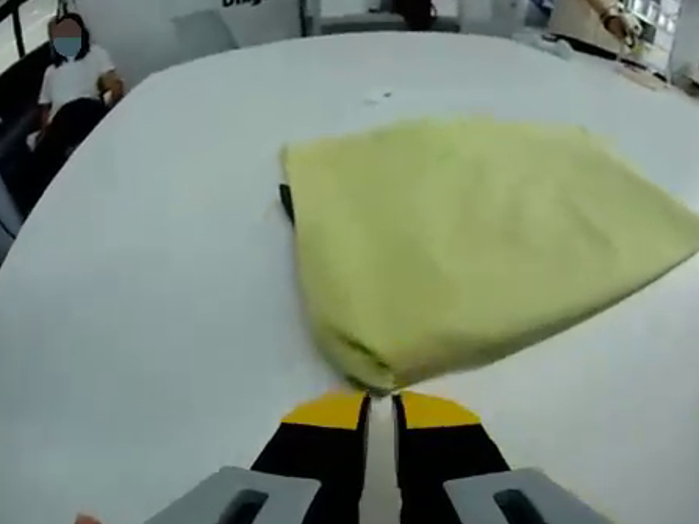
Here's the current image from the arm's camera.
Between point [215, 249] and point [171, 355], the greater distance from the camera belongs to point [215, 249].
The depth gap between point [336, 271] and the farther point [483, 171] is 66 millimetres.
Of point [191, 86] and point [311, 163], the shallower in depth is point [311, 163].
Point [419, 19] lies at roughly 1613 millimetres from the camera.
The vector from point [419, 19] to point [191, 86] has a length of 1770 millimetres.
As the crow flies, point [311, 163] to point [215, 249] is 104 millimetres.
